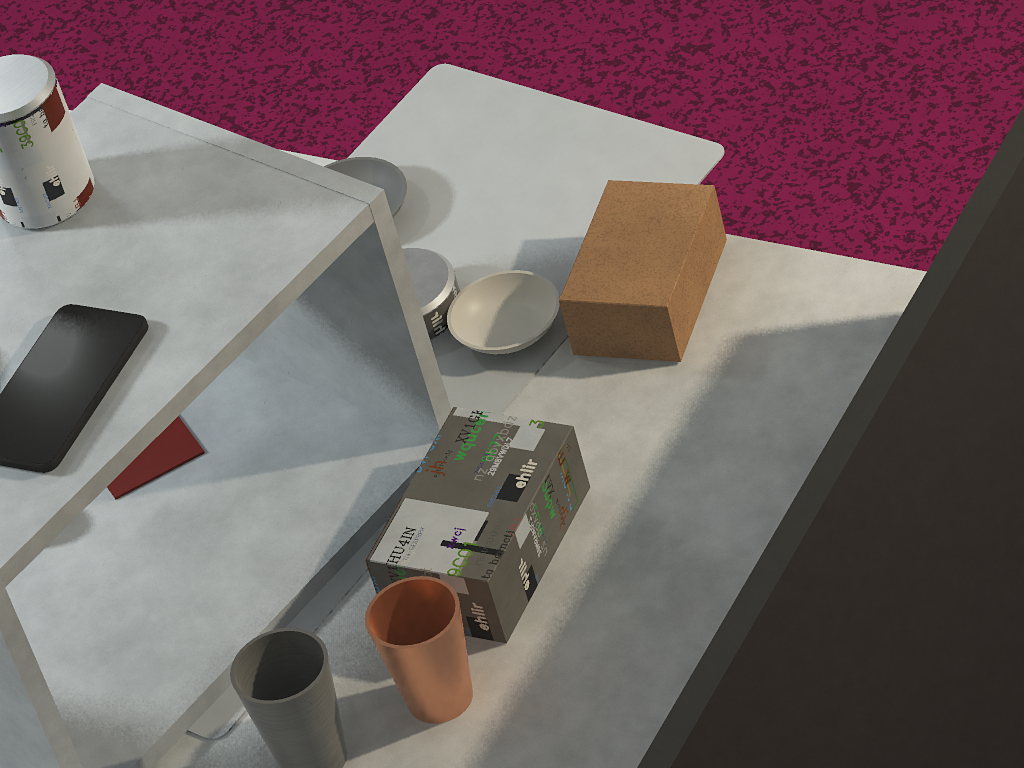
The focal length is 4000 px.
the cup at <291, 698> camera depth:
2.74 meters.
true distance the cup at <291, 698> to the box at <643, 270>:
0.49 meters.
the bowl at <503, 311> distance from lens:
3.12 meters.
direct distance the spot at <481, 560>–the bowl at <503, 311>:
0.33 meters.
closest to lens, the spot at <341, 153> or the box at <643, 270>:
The box at <643, 270>.
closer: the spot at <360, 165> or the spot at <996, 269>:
The spot at <996, 269>.
